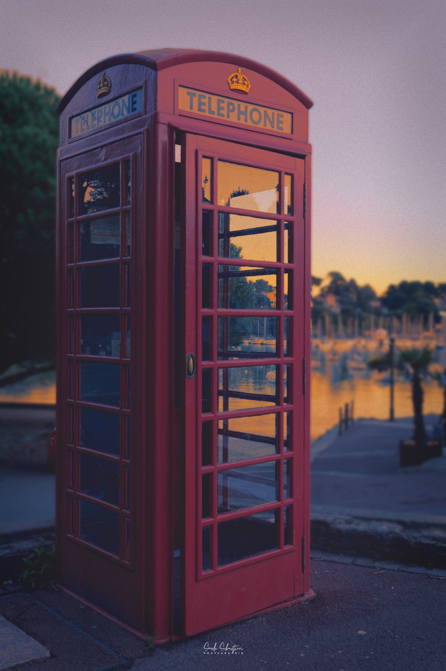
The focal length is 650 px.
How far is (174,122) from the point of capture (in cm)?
310

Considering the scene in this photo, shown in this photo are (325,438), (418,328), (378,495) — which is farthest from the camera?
(418,328)

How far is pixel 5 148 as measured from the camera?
50.3 feet

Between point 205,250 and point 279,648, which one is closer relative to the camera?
point 279,648

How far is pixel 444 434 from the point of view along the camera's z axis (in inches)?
1211

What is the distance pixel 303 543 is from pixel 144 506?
1.03 metres

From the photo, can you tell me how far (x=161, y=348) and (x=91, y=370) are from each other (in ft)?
2.11

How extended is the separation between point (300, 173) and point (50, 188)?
520 inches

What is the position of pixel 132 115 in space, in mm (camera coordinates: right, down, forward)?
(-448, -1091, 3217)

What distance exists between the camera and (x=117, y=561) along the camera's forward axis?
3.31 m

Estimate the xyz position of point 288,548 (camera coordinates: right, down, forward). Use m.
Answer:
(0.36, 1.18, 3.57)

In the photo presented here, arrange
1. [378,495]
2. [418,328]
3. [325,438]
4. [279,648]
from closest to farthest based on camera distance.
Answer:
[279,648]
[378,495]
[325,438]
[418,328]

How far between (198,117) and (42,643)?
266 centimetres

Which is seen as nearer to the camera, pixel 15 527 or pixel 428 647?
pixel 428 647

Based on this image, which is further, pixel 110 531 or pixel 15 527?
pixel 15 527

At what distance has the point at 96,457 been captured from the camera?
3461mm

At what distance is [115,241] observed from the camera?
339 centimetres

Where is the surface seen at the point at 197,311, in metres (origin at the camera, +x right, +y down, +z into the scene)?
(-0.13, -0.11, 3.13)

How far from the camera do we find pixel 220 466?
3295mm

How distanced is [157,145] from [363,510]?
3.38 m

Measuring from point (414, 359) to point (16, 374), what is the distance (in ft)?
58.0

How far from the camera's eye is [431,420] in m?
58.6

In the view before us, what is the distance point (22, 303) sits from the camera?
16016mm
